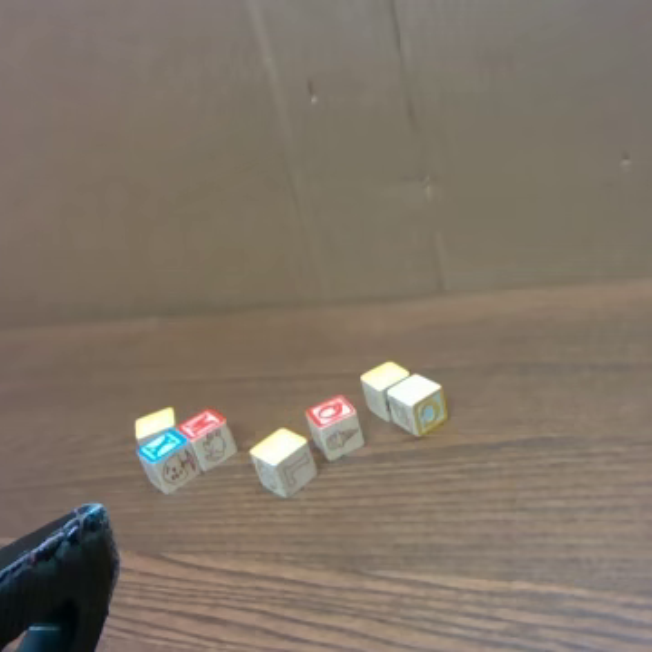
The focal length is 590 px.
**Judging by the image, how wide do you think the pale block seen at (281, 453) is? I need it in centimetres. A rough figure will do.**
roughly 4 centimeters

